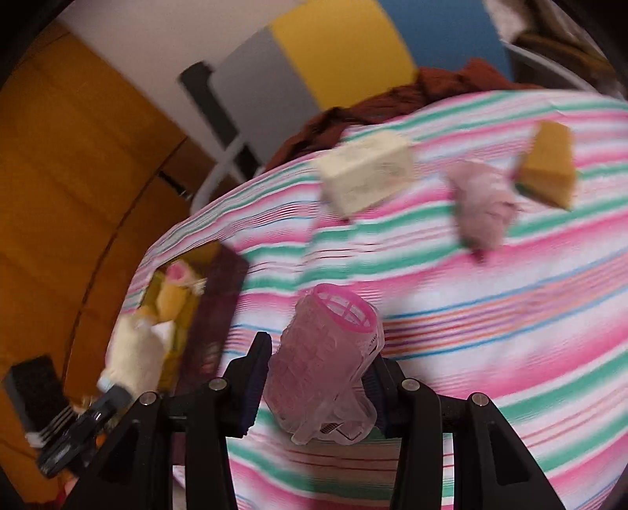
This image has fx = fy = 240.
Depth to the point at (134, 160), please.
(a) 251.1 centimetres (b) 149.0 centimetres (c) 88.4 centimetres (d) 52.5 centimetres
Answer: c
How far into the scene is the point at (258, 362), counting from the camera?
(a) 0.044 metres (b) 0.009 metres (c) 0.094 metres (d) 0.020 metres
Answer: c
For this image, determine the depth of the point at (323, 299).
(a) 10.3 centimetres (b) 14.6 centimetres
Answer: a
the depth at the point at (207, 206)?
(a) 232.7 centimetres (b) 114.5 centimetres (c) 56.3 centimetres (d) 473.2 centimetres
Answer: c
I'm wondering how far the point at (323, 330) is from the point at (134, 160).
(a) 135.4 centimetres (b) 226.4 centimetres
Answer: a
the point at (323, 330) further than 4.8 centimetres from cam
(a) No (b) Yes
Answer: b
